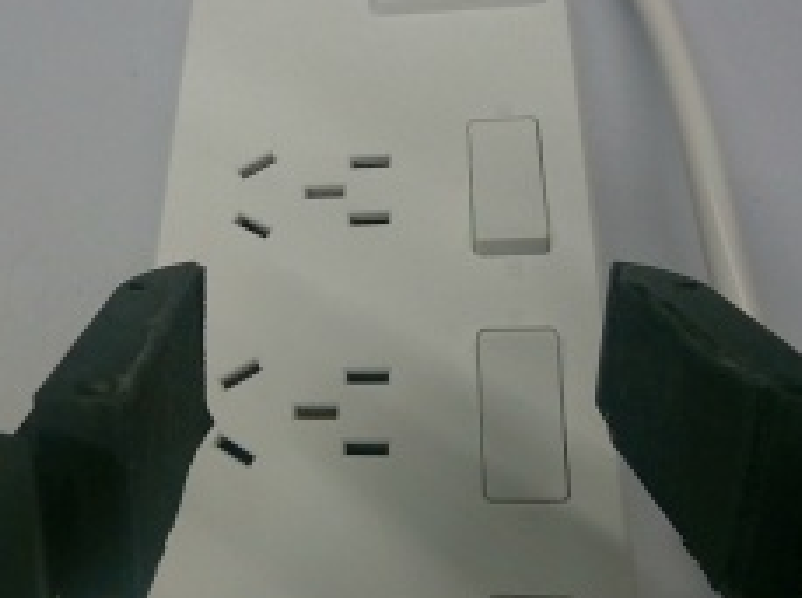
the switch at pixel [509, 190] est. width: 13 mm
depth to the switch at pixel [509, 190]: 143 mm
